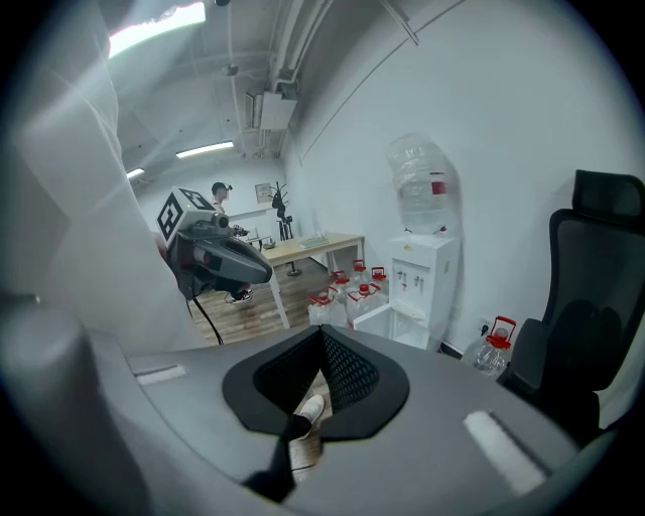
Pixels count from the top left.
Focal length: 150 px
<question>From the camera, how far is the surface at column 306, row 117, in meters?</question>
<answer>2.082</answer>
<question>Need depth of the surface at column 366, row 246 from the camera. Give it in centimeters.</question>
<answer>152.8</answer>
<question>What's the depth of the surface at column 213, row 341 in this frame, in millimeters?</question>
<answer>1304</answer>
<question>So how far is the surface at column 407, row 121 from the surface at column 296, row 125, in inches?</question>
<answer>107.8</answer>
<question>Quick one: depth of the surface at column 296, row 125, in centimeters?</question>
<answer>254.9</answer>
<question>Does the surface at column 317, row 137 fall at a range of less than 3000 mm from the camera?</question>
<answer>yes</answer>
